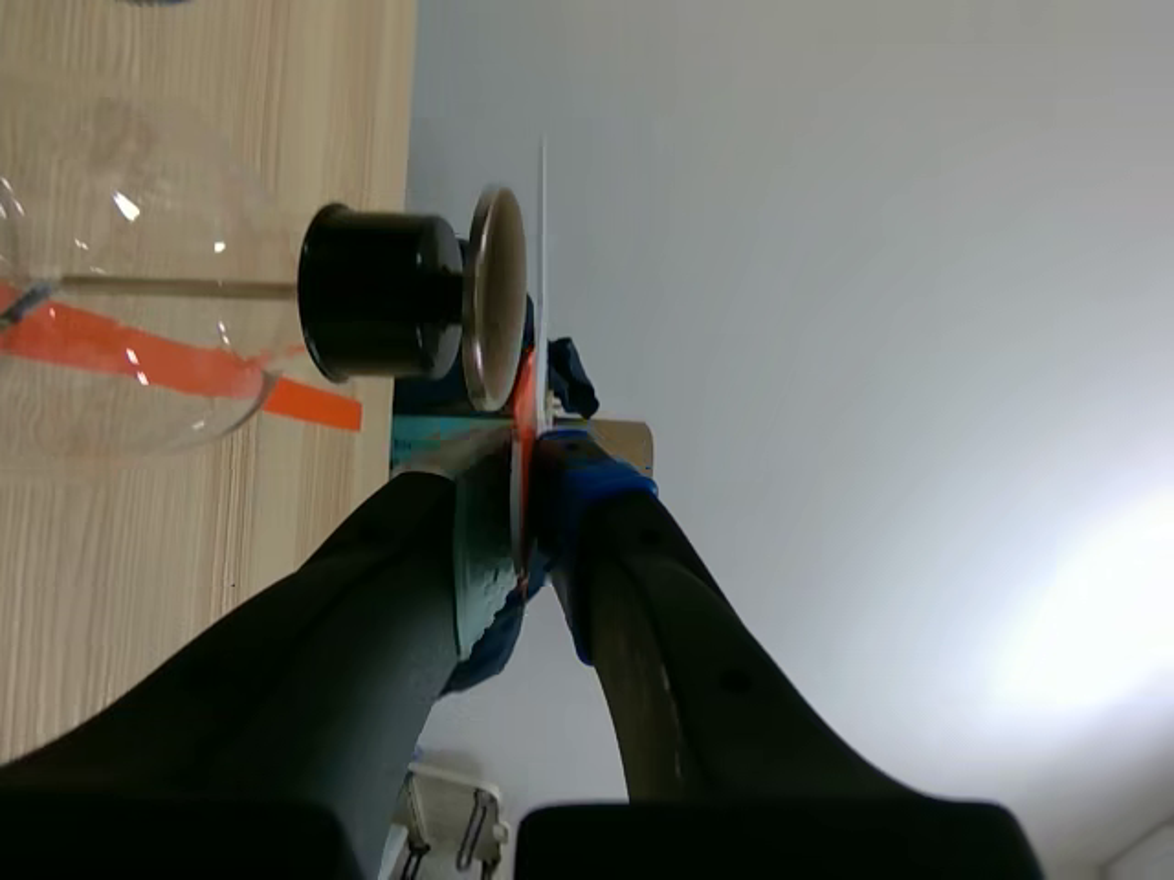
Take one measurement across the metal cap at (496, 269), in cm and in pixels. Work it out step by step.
Actual size ≈ 4.8 cm
Edge pixels: (488, 411), (501, 188)
Apparent size = √((501 - 488)² + (411 - 188)²) = 223 px
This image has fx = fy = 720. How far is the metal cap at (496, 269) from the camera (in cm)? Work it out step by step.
Depth = focal length · actual size / apparent size = 720 · 4.8 / 223 = 15.5 cm
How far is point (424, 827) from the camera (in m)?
2.115
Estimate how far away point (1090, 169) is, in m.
0.955
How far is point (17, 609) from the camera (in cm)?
21.8
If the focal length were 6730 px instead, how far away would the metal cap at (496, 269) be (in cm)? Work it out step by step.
Depth = focal length · actual size / apparent size = 6730 · 4.8 / 223 = 144.9 cm
